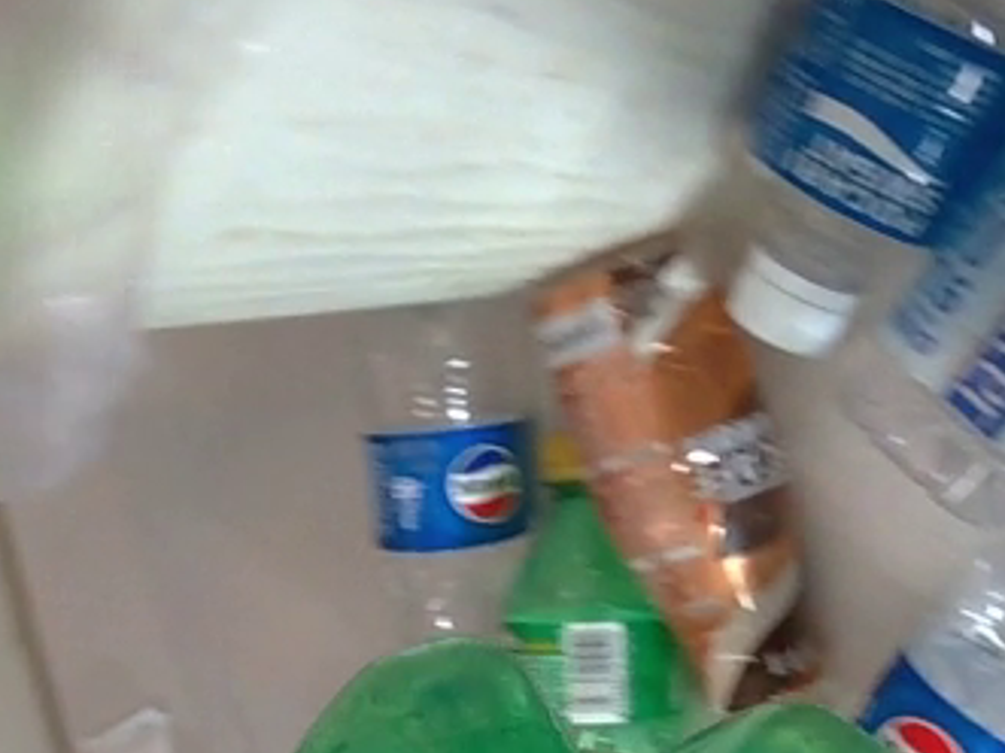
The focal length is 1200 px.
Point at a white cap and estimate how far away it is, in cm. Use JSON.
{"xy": [800, 314], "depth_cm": 31.4}
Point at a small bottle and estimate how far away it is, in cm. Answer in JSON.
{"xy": [1003, 708], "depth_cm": 28.1}
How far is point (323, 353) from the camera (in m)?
0.517
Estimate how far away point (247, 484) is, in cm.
57.0
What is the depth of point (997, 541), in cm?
30.3
